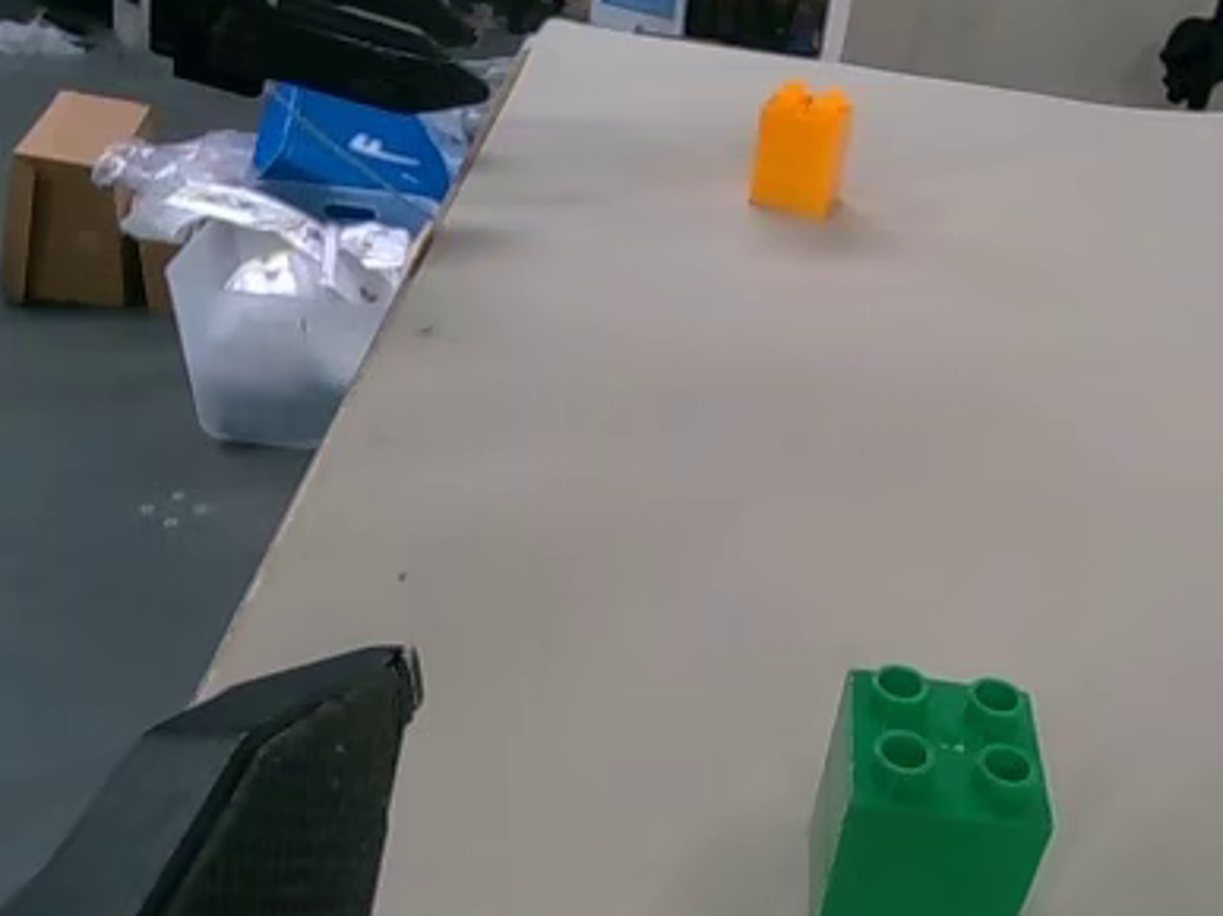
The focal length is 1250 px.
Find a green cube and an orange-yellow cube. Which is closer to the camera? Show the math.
Green cube: at (933, 803), depth ≈ 18.3 cm
Orange-yellow cube: at (801, 134), depth ≈ 46.2 cm
Depths: 18.3 < 46.2
Closer to the camera: green cube
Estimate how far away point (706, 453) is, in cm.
31.8
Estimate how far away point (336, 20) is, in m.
0.404
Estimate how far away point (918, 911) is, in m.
0.194
